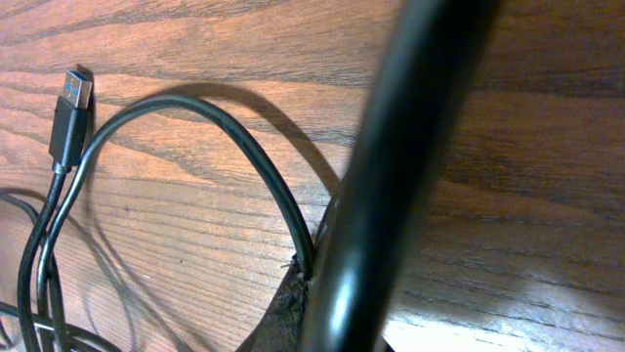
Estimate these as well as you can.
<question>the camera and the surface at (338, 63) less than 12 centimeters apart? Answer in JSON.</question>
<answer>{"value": true}</answer>
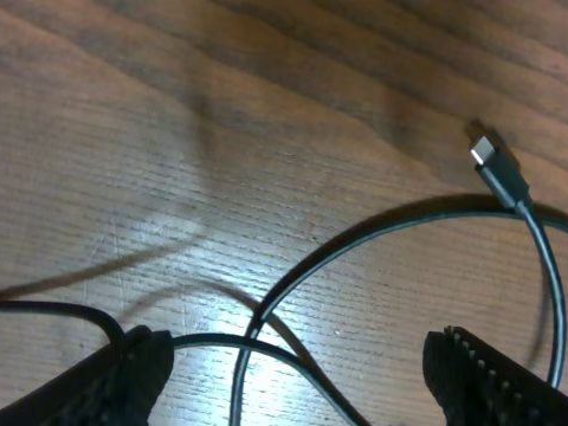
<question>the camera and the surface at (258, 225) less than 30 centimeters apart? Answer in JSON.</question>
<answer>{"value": true}</answer>
